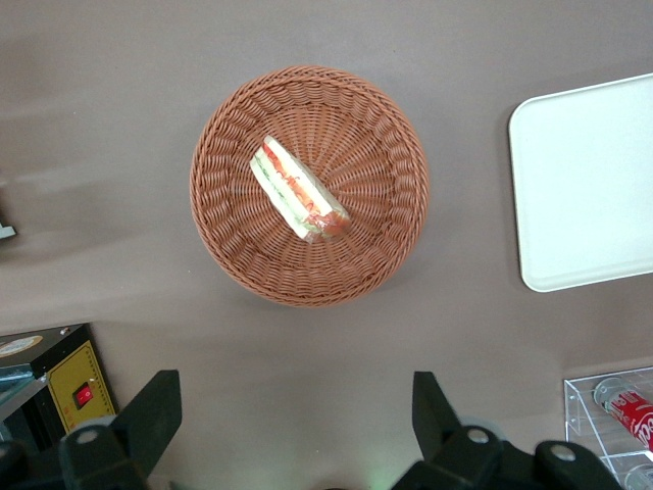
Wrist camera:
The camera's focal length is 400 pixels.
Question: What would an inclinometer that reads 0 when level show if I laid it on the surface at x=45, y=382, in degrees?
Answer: 88

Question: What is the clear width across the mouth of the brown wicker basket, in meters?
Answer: 0.27

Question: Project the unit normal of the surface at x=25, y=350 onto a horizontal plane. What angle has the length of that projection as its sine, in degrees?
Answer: 89

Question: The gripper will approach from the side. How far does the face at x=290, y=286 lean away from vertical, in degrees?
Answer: 32

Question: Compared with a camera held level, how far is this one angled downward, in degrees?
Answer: 77

